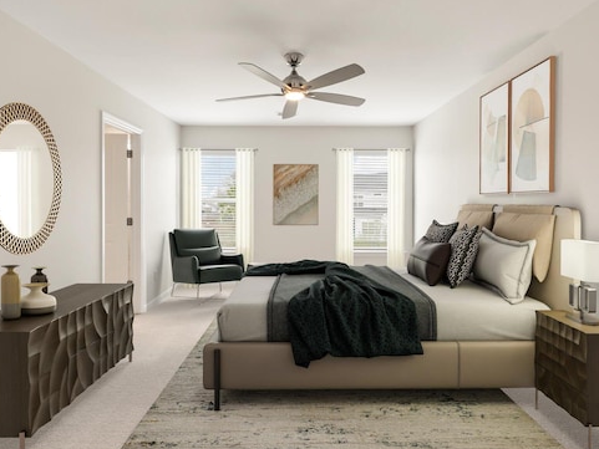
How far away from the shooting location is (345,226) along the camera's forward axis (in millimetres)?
7149

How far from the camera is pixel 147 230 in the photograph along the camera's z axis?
5687 mm

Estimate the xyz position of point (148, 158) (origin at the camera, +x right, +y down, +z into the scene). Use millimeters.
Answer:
(-1880, -828, 5731)

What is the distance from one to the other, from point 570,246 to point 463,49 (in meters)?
1.84

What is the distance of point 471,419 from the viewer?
2.80m

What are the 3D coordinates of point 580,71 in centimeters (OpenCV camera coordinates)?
(181, -98, 286)

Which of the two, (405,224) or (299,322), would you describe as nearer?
(299,322)

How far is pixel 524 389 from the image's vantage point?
10.7 feet

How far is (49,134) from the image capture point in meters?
3.46

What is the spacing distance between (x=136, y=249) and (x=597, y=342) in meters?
4.69

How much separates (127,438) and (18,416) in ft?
1.88

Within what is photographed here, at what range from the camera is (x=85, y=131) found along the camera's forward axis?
4077 mm

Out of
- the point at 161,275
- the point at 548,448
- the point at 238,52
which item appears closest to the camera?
the point at 548,448

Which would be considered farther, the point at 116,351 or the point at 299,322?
the point at 116,351

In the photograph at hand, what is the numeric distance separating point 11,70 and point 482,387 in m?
3.73

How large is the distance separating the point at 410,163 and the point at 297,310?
4.78 m

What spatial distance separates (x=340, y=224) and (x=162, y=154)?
2.84 meters

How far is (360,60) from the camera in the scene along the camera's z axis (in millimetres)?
3854

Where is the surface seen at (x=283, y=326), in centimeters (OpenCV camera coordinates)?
(-10, 67, 303)

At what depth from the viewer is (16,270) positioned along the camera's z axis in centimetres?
309

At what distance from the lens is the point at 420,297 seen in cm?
317

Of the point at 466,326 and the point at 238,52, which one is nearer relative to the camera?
the point at 466,326

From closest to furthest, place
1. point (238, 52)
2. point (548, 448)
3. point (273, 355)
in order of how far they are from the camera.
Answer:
1. point (548, 448)
2. point (273, 355)
3. point (238, 52)
